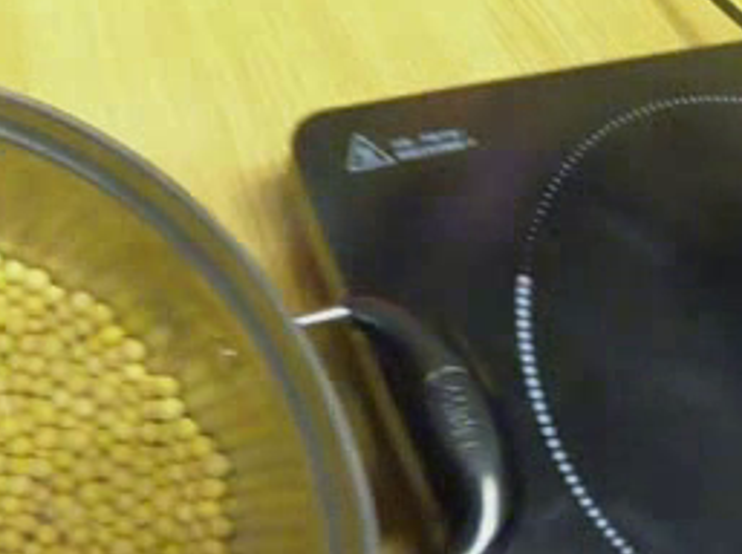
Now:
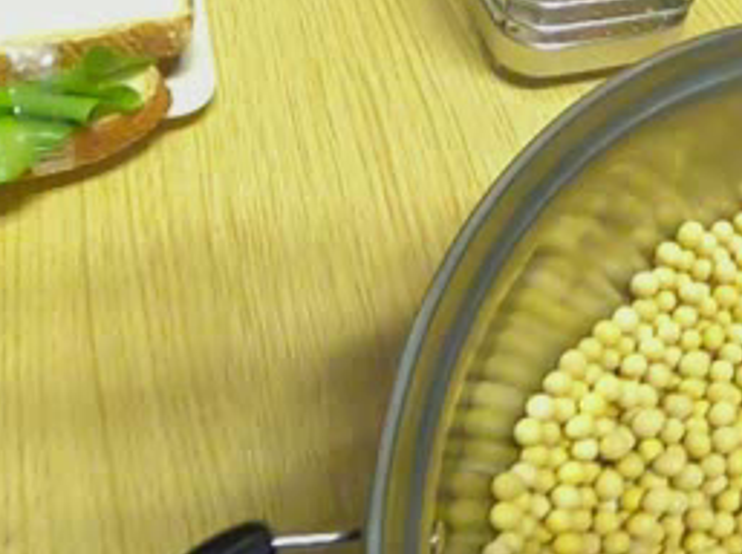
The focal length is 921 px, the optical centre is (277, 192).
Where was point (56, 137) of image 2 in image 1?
out of view
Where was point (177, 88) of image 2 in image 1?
out of view
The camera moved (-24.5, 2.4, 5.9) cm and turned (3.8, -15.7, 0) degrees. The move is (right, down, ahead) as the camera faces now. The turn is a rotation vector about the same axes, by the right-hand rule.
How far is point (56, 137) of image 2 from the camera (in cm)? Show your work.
In image 1: out of view, so can't triangulate
Estimated depth ≈ 27.6 cm
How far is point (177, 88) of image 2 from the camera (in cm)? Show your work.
In image 1: out of view, so can't triangulate
Estimated depth ≈ 31.0 cm
